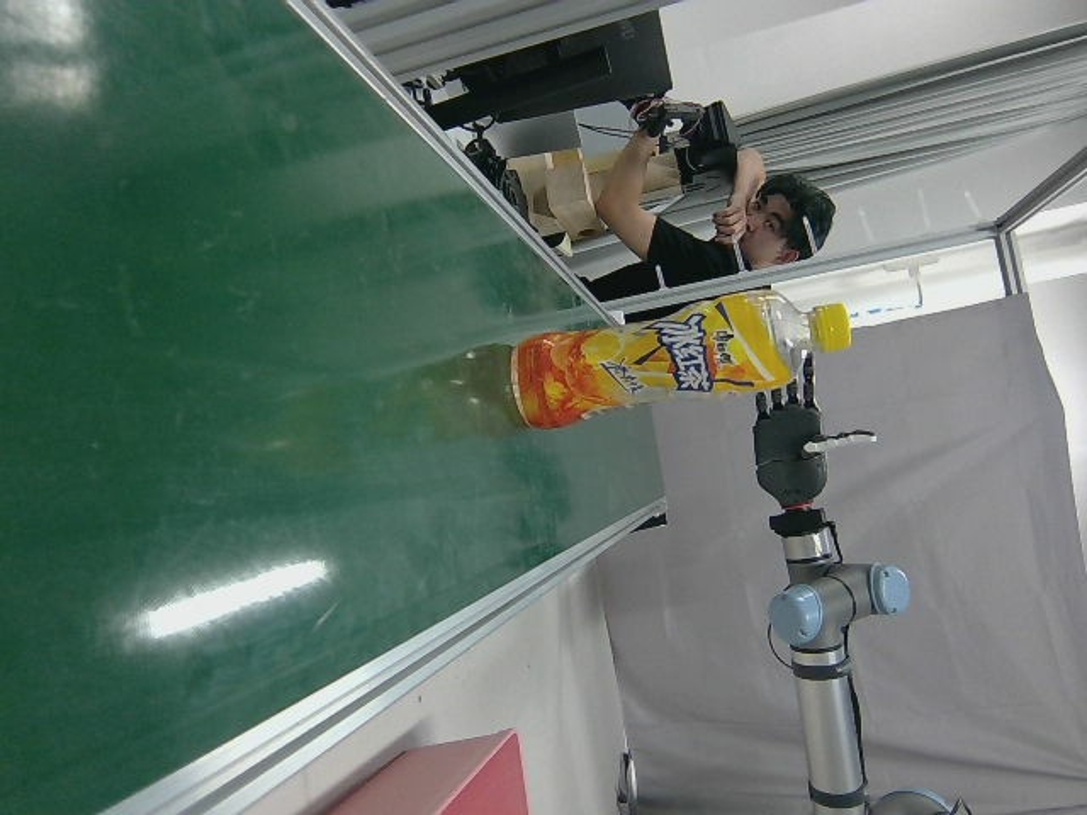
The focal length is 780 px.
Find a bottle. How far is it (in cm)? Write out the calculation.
Location: (744, 340)
Edges: (674, 315), (688, 395)
Size in pixels = √((688 - 674)² + (395 - 315)²) = 81 px
Real size ≈ 5.6 cm
Distance from the camera = focal length × real size / size in pixels = 780 × 5.6 / 81 = 53.9 cm
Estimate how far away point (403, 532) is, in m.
0.320
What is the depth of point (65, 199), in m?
0.179
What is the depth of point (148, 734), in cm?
17.5
